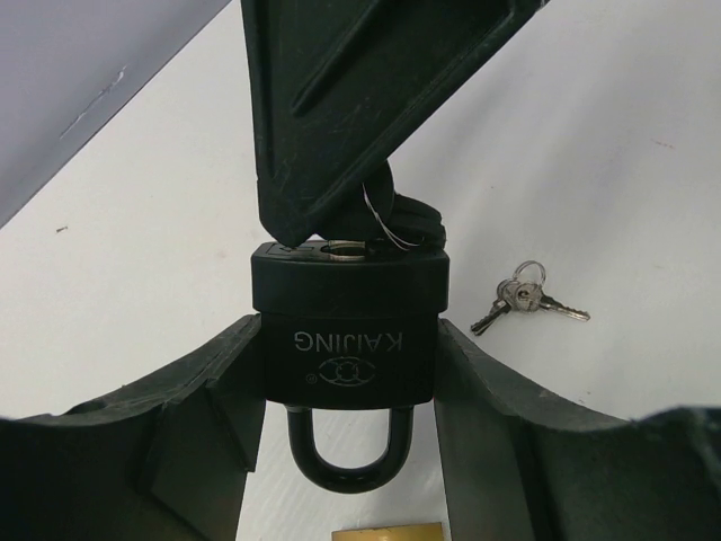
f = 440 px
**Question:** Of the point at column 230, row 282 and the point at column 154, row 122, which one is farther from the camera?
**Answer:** point at column 154, row 122

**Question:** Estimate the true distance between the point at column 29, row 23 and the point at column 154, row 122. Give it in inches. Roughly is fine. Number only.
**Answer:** 6

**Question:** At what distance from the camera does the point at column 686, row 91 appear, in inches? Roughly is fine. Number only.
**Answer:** 12

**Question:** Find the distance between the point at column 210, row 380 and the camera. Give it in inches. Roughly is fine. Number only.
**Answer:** 4

